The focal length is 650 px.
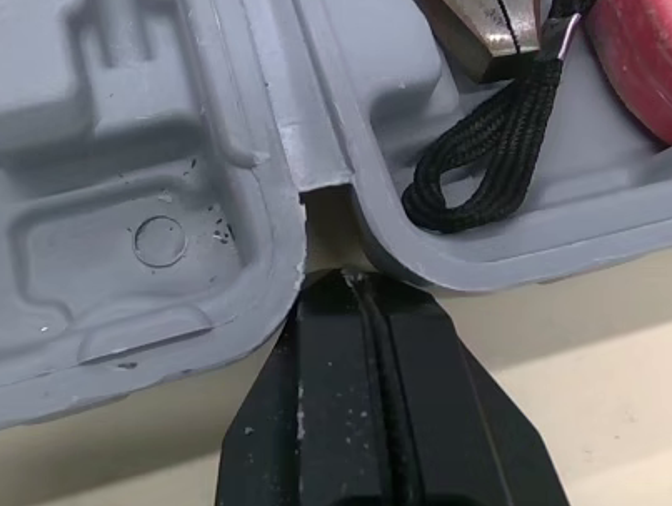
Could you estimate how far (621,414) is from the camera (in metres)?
0.11

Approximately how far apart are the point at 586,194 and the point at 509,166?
0.02 meters

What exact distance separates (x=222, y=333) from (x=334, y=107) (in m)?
0.03

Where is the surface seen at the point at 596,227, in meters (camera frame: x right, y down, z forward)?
(0.036, -0.004, 0.093)

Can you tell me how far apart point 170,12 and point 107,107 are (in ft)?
0.06

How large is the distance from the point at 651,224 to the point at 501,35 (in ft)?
0.12

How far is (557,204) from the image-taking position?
0.10 m

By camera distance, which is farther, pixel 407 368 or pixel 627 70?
pixel 627 70

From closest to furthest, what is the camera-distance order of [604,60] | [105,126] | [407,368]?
[407,368], [105,126], [604,60]

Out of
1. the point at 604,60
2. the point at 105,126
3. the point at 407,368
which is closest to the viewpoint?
the point at 407,368

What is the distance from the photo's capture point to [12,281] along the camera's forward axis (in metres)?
0.10

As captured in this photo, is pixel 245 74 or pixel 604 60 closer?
pixel 245 74

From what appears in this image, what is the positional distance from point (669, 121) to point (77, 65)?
94 millimetres

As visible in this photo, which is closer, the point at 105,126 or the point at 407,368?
the point at 407,368

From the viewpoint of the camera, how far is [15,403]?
7.4cm

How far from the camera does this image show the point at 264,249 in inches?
3.19

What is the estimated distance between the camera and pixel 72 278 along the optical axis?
9.6 cm

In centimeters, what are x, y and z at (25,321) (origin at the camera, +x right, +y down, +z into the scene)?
(-4.5, 1.0, 9.3)

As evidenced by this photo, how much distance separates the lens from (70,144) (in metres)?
0.09

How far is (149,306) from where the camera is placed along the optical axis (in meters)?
0.09

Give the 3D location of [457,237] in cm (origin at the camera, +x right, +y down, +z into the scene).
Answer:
(1.7, -0.2, 9.1)

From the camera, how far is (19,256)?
9.6 cm
